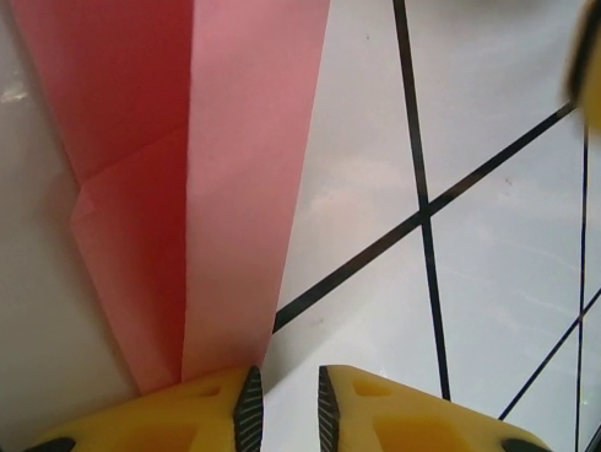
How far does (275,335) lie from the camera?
9.8 cm

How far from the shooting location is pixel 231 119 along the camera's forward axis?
3.04 inches

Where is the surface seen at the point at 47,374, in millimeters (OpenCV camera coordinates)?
(-37, 21, 69)

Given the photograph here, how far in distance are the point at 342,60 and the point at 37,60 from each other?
5.6 centimetres

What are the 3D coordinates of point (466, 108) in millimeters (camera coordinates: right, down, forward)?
(43, -30, 126)

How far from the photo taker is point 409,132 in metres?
0.112

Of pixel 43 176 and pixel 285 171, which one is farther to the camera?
pixel 285 171

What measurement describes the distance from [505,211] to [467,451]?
0.105 meters

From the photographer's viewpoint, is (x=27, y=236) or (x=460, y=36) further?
(x=460, y=36)

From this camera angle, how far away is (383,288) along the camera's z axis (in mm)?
118

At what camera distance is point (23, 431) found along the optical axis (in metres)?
0.068

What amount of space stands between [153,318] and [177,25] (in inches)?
1.76

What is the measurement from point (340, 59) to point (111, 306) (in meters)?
0.061

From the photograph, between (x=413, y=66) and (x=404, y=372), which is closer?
(x=413, y=66)

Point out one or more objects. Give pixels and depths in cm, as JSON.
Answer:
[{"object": "white counter", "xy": [503, 281], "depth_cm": 16.1}]

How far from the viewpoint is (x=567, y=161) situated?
0.579 feet

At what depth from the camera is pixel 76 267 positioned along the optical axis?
0.224 ft

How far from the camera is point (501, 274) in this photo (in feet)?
0.523
